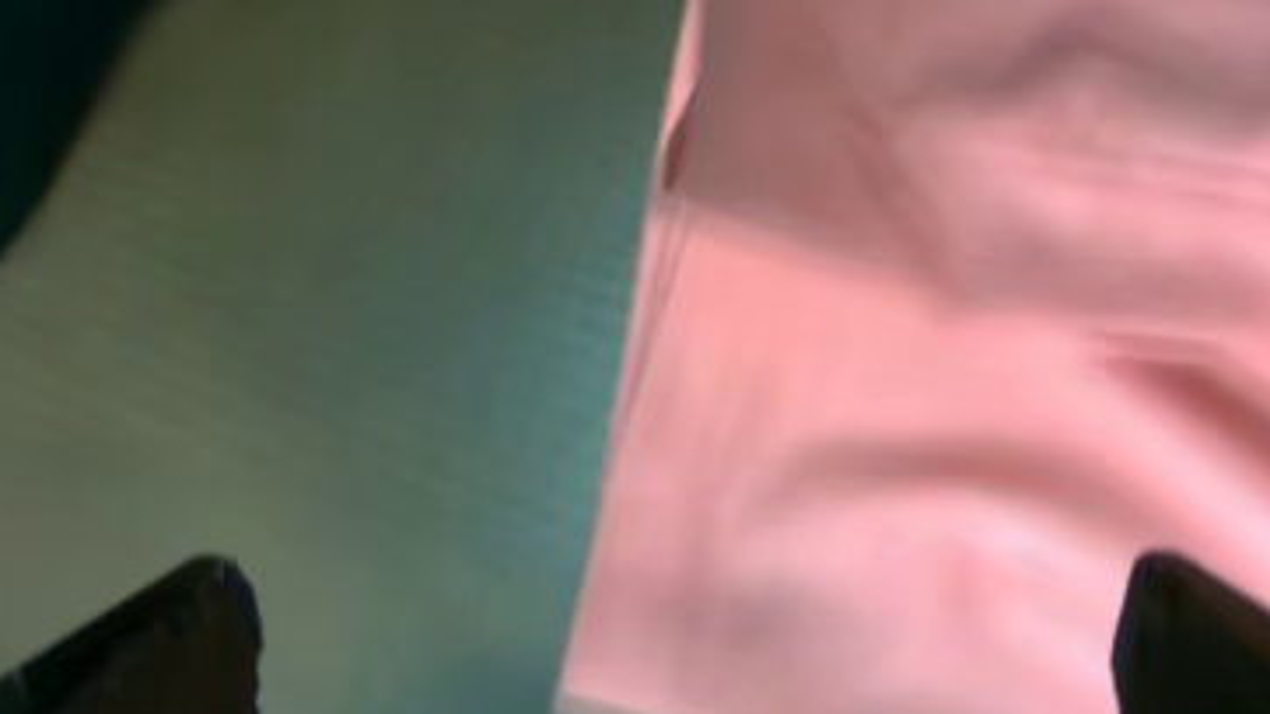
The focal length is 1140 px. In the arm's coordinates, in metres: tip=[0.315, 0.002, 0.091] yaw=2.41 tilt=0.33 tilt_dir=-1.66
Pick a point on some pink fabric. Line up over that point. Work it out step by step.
Pink fabric: pixel (1212, 208)
Going straight down, the gripper lands at: (783, 306)
Gap right in the image ≈ 0.063 m
Gap up in the image ≈ 0.021 m
Image right, in the arm's axes = (cos(yaw), sin(yaw)) = (cos(2.41), sin(2.41)) = (-0.744, 0.668)
Image up, in the arm's axes = (-sin(yaw), cos(yaw)) = (-0.668, -0.744)
Move = gap right × image right + gap up × image up = 0.063 × (-0.744, 0.668) + 0.021 × (-0.668, -0.744) = (-0.061, 0.026) m
Target = tip + move = (0.315, 0.002) + (-0.061, 0.026) = (0.254, 0.028) m
Distance to move = √((-0.061)² + 0.026²) = 0.066 m
Lined up before moving (within 0.02 m)? 0.066 ≥ 0.02, so no
